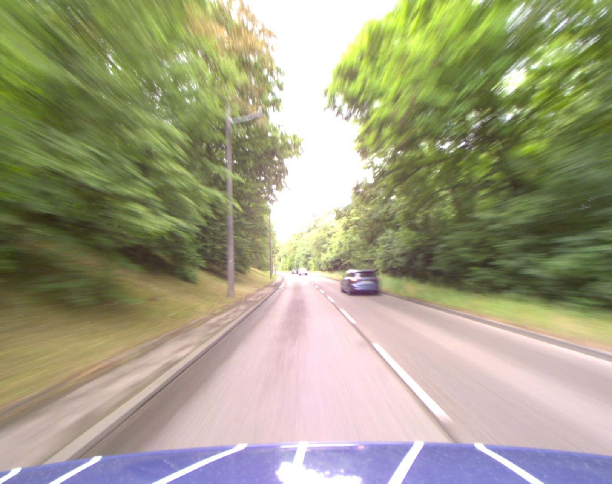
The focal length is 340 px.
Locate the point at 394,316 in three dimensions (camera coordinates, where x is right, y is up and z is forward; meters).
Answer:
(2.92, -2.47, 11.16)

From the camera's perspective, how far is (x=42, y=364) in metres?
4.92

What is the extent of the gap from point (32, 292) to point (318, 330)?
21.7 feet

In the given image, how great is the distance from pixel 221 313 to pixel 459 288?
9.68m

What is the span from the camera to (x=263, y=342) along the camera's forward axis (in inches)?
309

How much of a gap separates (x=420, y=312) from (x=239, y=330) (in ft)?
21.7

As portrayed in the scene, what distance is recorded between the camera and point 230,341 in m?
8.04

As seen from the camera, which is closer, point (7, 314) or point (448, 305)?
point (7, 314)

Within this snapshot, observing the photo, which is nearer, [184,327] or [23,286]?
[23,286]

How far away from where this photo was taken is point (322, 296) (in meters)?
19.2

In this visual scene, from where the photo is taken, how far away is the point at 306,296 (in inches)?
780

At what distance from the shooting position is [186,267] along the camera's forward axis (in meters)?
16.0

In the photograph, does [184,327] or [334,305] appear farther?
[334,305]

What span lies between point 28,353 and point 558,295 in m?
11.4

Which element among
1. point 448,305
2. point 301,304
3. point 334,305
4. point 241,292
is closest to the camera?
point 448,305

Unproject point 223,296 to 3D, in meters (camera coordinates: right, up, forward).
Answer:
(-4.11, -2.72, 16.84)

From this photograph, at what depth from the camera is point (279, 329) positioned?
9489 mm

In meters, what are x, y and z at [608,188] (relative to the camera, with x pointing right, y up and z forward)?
(6.27, 1.08, 7.29)

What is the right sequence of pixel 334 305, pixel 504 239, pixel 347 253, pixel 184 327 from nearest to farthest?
pixel 184 327 → pixel 504 239 → pixel 334 305 → pixel 347 253

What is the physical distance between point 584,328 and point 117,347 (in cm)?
954

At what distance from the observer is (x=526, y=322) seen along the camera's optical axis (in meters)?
7.57

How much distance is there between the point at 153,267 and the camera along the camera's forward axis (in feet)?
52.3

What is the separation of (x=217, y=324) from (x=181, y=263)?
7.17 m
